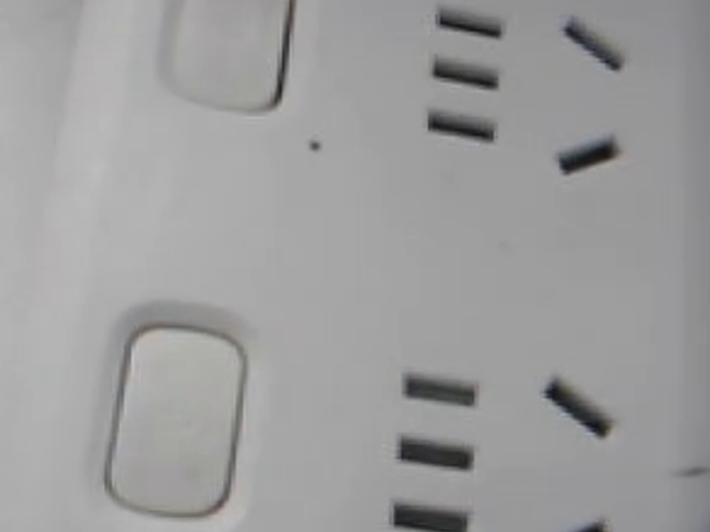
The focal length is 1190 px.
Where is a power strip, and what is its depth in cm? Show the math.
Position in the image: (351, 518)
Edges: (35, 314), (706, 314)
Size in pixels = 706 − 35 = 671 px
Physical size ≈ 6.8 cm
Distance from the camera = focal length × physical size ÷ size in pixels = 1190 × 6.8 ÷ 671 = 12.1 cm
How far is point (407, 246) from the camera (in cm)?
12.0
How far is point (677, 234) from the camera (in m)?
0.127
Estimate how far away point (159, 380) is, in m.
0.113
